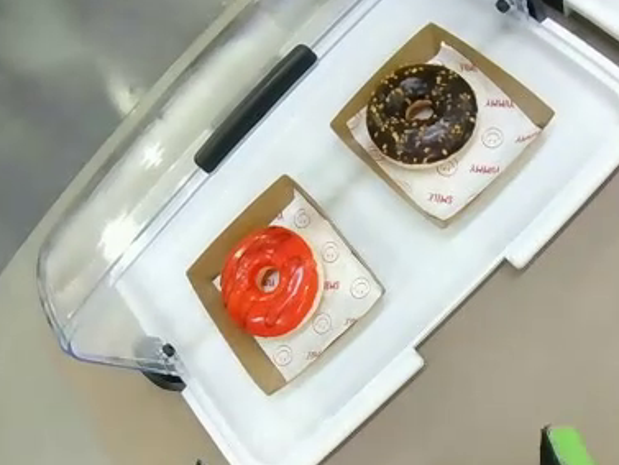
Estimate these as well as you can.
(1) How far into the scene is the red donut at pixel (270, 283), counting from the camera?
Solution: 49.5cm
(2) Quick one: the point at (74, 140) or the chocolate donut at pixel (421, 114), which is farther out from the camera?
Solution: the point at (74, 140)
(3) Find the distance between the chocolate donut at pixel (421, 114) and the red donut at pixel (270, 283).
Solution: 18.9cm
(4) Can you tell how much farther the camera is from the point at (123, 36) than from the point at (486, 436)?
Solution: 167.4cm
